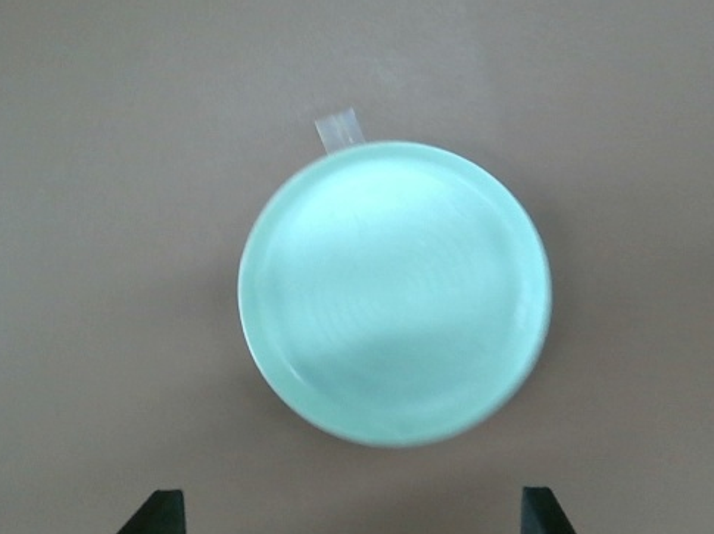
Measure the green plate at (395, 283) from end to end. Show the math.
Real size ≈ 18.9 cm
Edge pixels: (239, 294), (549, 294)
Size in pixels = 549 - 239 = 310 px
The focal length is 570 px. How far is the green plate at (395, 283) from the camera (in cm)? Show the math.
Distance from the camera = focal length · real size / size in pixels = 570 · 18.9 / 310 = 34.8 cm
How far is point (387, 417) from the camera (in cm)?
36.7
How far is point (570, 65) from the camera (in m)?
0.327
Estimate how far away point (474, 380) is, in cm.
36.5
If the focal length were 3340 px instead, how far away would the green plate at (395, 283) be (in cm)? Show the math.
Distance from the camera = focal length · real size / size in pixels = 3340 · 18.9 / 310 = 203.6 cm
